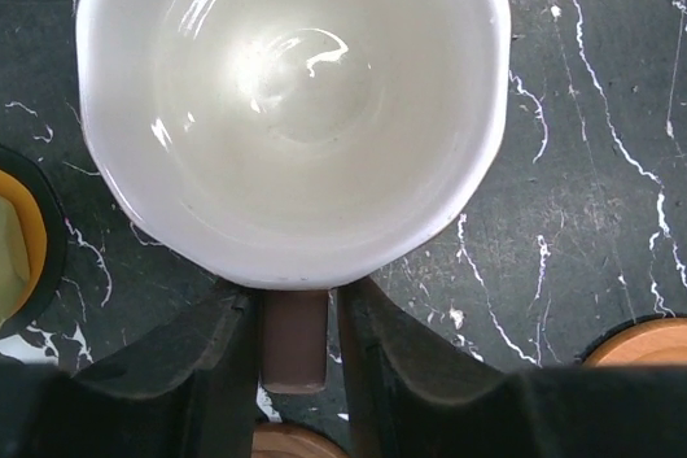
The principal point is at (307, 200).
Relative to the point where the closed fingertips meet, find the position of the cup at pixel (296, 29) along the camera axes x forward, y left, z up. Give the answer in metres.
(-0.022, 0.000, 0.057)

